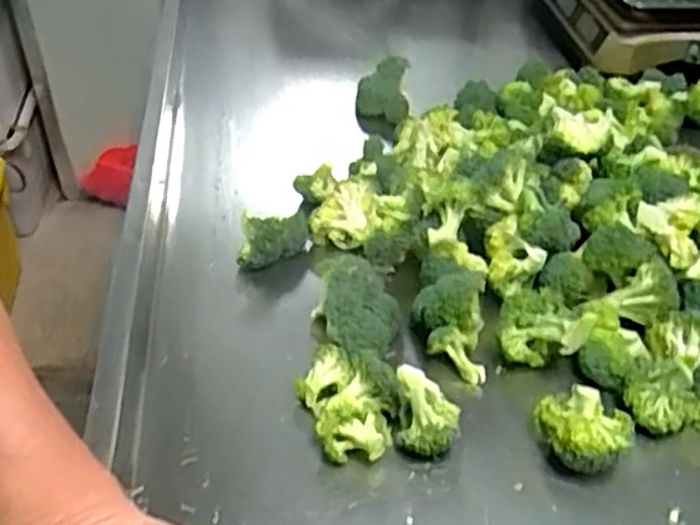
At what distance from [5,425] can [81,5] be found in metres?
1.462

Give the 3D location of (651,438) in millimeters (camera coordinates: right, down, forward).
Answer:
(214, 125, 541)

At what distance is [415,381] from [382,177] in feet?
0.870

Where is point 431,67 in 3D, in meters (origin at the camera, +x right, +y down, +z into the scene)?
(0.111, -0.265, 1.037)

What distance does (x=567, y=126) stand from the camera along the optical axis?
2.324 ft

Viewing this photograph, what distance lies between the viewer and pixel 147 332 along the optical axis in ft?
2.053

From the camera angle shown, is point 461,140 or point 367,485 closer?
point 367,485

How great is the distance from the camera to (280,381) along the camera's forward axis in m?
0.581

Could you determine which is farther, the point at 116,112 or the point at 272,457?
the point at 116,112

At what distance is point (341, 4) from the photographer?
48.16 inches

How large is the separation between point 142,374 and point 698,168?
536 millimetres

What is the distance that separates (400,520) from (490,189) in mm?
294

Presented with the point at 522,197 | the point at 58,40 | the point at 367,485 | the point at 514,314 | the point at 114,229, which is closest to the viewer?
the point at 367,485

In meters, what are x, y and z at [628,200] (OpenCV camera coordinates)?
(0.227, -0.051, 0.620)

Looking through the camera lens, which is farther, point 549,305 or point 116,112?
point 116,112

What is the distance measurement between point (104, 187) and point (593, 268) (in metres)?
1.550

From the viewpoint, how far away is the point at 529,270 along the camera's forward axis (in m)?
0.623

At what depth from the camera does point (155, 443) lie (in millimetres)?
546

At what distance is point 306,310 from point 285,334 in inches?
1.00

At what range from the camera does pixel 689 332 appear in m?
0.565

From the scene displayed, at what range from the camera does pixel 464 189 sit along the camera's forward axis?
1.990 ft

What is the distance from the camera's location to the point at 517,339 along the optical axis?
22.53 inches

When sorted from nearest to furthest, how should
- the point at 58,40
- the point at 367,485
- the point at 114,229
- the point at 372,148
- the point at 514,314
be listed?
the point at 367,485
the point at 514,314
the point at 372,148
the point at 58,40
the point at 114,229
